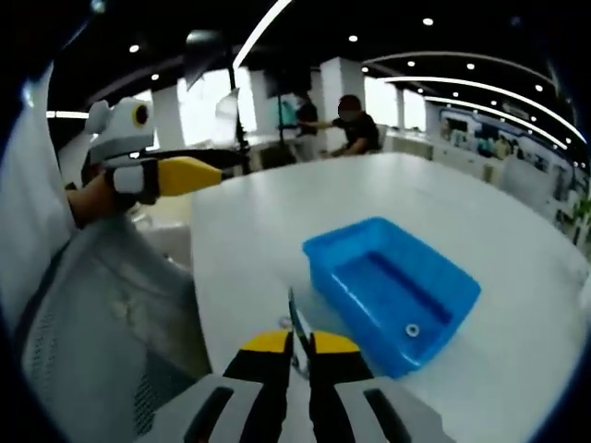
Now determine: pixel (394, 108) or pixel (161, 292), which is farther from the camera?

Pixel (394, 108)

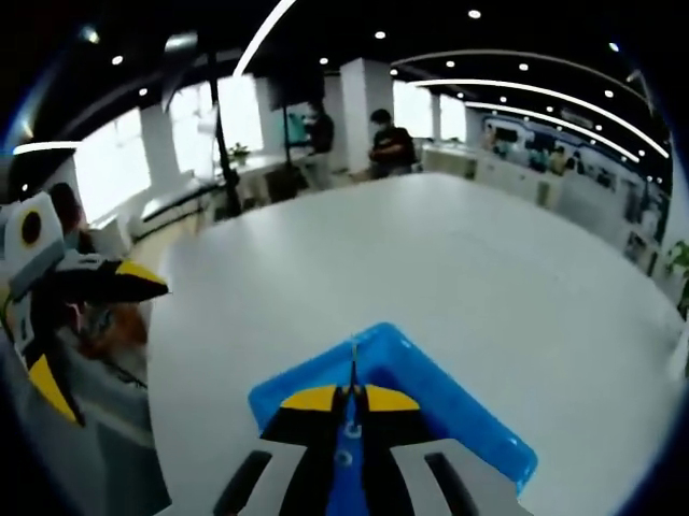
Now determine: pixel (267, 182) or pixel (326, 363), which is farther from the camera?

Pixel (267, 182)

